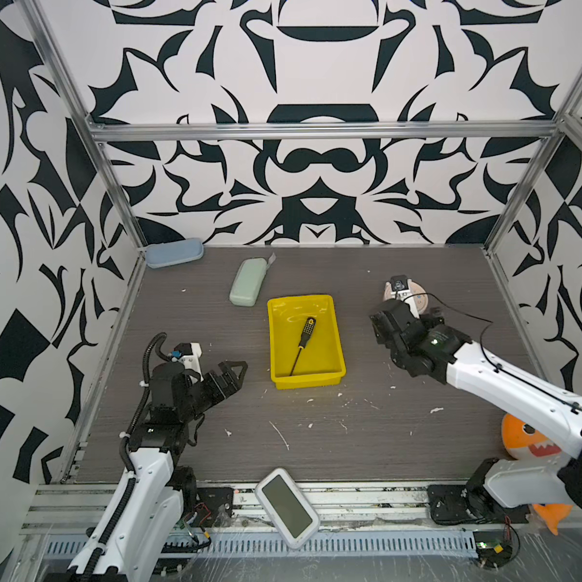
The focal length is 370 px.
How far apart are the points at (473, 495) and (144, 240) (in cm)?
116.0
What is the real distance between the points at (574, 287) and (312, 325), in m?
0.653
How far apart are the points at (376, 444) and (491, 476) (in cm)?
25.6
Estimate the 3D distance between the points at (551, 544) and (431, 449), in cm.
26.0
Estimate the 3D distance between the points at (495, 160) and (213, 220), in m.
0.866
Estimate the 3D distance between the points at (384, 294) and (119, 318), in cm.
80.6
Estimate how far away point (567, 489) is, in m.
0.464
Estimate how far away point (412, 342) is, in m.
0.614
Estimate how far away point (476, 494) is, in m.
0.663
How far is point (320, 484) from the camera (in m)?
0.797
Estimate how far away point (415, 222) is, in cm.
120.9
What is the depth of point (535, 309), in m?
1.054
